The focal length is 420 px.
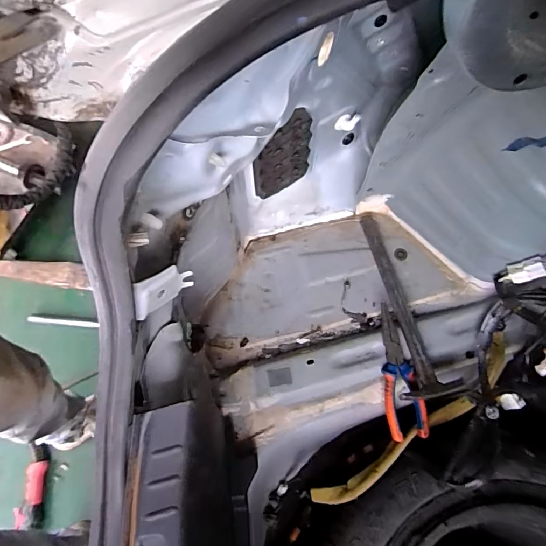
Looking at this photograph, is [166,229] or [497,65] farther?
[166,229]

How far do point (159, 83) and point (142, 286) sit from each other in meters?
0.17

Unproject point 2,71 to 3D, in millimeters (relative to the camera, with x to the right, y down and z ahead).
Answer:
(-146, -109, 226)

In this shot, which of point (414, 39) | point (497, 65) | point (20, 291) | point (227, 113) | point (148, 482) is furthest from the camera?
point (20, 291)

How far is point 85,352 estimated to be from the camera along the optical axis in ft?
3.74

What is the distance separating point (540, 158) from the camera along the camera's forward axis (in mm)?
500

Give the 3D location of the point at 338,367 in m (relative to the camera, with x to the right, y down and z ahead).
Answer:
(0.103, 0.147, 0.652)

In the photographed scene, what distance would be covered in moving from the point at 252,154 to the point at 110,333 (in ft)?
0.64

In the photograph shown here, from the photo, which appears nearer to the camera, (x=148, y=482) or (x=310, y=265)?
(x=148, y=482)

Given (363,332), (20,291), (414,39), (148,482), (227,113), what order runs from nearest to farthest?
1. (227,113)
2. (148,482)
3. (414,39)
4. (363,332)
5. (20,291)

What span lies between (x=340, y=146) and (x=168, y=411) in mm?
543

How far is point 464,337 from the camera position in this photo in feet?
2.22

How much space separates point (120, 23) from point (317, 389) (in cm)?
54.8

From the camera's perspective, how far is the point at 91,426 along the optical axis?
1.00 m

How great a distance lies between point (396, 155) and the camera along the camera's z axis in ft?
1.97

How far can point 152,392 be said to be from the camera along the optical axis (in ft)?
1.39

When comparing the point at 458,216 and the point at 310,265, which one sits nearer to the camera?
the point at 458,216

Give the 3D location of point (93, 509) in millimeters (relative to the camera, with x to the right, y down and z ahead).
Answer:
(-441, 583, 1035)

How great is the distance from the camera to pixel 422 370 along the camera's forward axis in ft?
2.06

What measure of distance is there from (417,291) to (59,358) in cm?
94.4

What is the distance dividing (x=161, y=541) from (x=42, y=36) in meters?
0.38

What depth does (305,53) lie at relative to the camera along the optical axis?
337 mm

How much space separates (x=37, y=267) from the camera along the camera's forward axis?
1217mm
